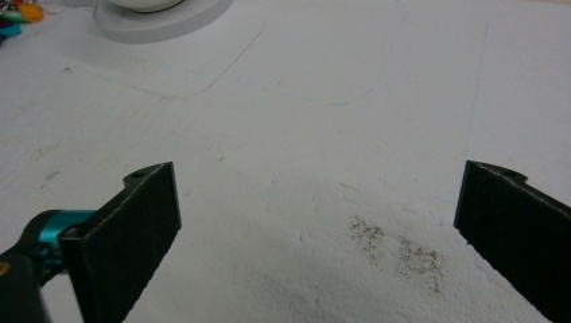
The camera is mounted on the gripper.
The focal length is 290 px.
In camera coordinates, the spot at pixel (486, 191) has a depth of 8.2 cm.
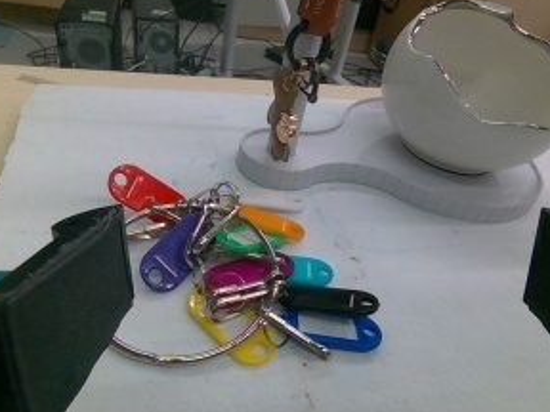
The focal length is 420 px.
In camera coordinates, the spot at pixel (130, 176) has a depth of 21.9 cm.
